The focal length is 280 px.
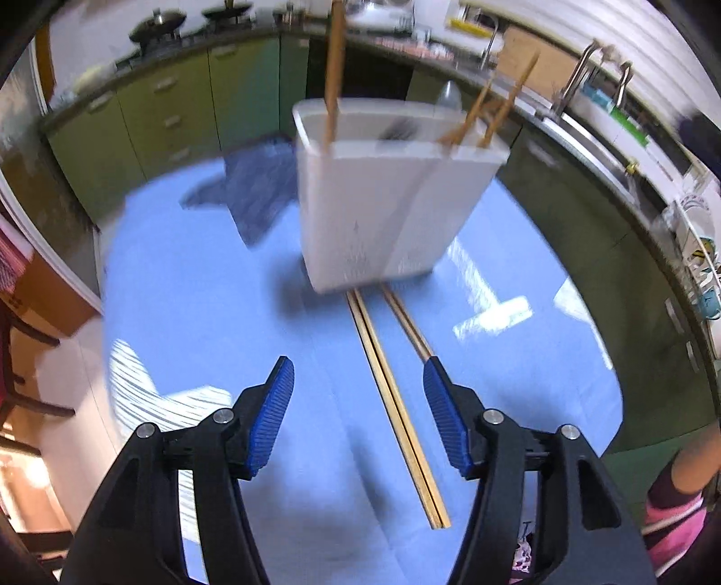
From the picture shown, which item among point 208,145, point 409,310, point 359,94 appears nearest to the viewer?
point 409,310

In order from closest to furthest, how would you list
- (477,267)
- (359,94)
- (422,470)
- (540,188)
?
(422,470) < (477,267) < (540,188) < (359,94)

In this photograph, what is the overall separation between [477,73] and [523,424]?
1.057 metres

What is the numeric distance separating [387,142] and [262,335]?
0.193 metres

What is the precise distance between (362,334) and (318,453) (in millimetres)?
112

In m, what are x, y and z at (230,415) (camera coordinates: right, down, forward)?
(-0.038, 0.036, 0.071)

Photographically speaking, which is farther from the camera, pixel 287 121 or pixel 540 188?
pixel 287 121

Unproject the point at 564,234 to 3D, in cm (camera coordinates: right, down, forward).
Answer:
(59.7, -17.3, 62.5)

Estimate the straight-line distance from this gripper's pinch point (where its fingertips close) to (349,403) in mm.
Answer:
106

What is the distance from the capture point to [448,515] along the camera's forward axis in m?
0.176

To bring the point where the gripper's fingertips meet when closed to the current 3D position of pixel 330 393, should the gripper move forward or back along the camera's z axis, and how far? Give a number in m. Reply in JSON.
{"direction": "forward", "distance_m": 0.091}

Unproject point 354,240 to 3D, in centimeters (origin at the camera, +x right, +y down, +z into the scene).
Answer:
(-0.3, -4.0, 20.2)

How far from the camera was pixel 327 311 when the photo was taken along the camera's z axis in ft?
0.845

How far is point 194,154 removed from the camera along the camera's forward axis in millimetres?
1224

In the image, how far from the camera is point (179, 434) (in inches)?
2.59

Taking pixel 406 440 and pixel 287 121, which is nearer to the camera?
pixel 406 440

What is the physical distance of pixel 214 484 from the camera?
0.046 m

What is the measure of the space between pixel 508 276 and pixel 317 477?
0.307 m

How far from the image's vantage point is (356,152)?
13.0cm

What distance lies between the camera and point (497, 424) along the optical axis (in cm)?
6.6

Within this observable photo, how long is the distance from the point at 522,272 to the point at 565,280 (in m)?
0.093

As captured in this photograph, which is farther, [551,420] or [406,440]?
[551,420]

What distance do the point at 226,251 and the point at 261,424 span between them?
9.71 inches

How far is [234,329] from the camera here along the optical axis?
0.771 ft

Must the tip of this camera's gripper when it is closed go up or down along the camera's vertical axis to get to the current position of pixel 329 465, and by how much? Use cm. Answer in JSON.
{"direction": "down", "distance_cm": 10.3}

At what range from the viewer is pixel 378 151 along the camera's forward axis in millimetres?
133

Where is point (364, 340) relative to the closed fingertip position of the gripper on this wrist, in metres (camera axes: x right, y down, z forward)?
(0.006, 0.007, 0.116)
